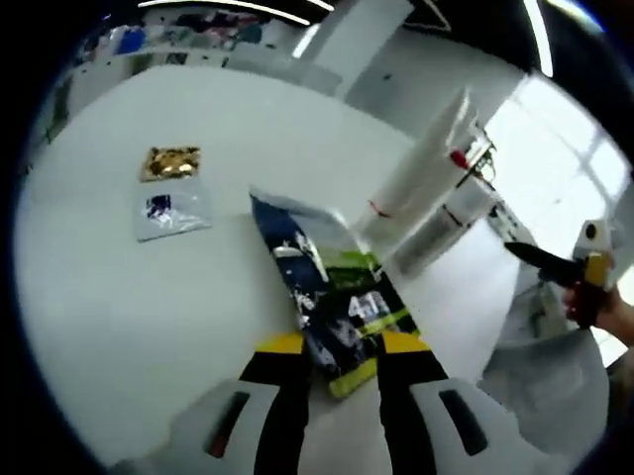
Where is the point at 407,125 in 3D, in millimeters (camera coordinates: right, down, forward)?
(888, -1499, 2256)

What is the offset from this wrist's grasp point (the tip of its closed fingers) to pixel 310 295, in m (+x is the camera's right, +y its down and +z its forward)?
(-0.014, -0.018, 0.003)

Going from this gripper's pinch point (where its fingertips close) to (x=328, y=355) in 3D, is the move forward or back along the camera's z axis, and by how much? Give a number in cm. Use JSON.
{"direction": "back", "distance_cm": 1.8}

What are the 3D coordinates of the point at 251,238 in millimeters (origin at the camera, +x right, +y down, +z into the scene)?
(-65, -3, 149)

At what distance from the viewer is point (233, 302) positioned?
4.49 inches

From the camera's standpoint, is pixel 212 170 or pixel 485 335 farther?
pixel 485 335

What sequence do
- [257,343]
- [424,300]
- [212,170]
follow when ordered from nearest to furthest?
[257,343]
[212,170]
[424,300]

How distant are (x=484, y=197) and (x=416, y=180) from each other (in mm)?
65

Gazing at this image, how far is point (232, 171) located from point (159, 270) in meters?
0.128

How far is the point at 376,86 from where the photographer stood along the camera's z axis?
2.392m

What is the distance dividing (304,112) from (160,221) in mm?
470

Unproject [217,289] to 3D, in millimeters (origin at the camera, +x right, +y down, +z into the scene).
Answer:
(-75, 29, 113)

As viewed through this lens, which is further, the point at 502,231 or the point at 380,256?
the point at 502,231

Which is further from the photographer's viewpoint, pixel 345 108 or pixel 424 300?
pixel 345 108

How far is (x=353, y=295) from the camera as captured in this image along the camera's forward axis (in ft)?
0.497

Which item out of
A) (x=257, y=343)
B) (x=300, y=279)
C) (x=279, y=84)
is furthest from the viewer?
(x=279, y=84)

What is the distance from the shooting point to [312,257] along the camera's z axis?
0.491 feet

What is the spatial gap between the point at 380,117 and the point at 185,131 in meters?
2.913

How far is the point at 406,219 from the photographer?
221 millimetres

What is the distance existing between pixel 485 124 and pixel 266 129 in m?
2.391

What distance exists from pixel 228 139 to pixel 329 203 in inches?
6.33

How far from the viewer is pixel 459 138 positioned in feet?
0.517

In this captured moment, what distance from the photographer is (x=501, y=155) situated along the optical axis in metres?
1.523

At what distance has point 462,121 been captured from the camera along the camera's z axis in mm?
137

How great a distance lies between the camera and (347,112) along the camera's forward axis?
753 millimetres

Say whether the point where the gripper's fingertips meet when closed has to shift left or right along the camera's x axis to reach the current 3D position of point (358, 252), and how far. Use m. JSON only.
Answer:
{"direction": "right", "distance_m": 0.021}

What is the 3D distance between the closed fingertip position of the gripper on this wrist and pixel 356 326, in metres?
0.018
